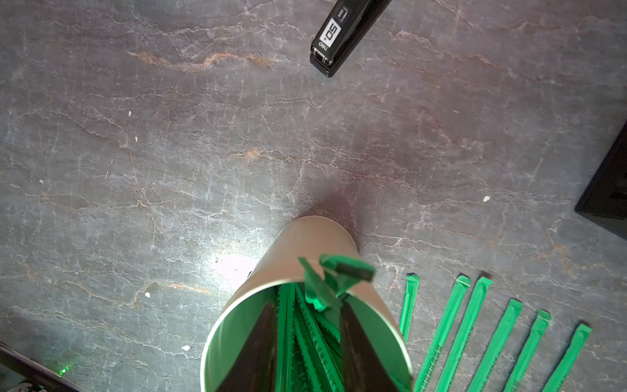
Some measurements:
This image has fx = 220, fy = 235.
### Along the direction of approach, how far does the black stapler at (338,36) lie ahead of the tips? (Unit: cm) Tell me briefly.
The black stapler at (338,36) is 19 cm ahead.

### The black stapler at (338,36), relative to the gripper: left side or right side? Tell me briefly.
The answer is right.

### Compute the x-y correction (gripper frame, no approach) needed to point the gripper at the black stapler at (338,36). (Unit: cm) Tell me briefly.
Shift 3 cm to the right and 12 cm up.

